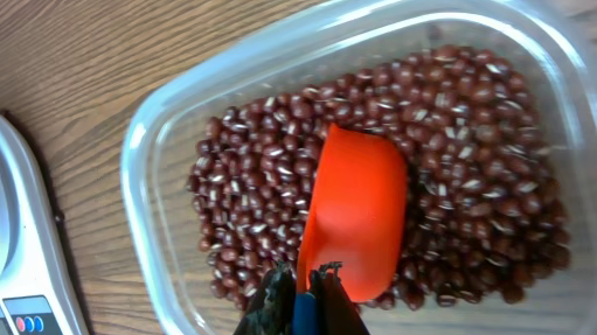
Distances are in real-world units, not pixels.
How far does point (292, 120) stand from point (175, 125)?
0.150 feet

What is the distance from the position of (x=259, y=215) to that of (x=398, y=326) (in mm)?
92

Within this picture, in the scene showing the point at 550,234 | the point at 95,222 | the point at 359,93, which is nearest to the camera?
the point at 550,234

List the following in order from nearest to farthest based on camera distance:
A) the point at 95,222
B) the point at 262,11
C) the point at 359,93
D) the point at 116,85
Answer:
the point at 359,93 → the point at 262,11 → the point at 116,85 → the point at 95,222

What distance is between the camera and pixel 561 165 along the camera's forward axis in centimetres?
14.2

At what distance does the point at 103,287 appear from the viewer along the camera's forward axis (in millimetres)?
295

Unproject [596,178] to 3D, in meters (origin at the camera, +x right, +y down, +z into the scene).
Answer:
(0.112, 0.004, 0.138)

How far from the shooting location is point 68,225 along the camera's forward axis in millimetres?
304

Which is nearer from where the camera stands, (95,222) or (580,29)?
(580,29)

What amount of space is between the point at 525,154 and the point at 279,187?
8.6 centimetres

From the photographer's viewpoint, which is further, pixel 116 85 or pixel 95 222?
pixel 95 222

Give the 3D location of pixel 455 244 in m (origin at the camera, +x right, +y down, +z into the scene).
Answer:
(0.056, 0.027, 0.134)

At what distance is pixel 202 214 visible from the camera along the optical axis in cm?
16.5

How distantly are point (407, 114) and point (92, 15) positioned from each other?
23.0cm

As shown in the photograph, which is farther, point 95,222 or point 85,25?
point 95,222

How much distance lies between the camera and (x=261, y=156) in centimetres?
15.3

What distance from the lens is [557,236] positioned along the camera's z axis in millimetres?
112

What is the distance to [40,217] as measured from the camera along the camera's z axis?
29.2 cm

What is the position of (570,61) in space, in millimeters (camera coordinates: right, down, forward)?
(102, -40, 135)

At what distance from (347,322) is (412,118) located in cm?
8.3

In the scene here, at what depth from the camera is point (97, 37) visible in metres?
0.256

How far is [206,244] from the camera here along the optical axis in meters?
0.165

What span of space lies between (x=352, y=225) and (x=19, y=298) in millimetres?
321
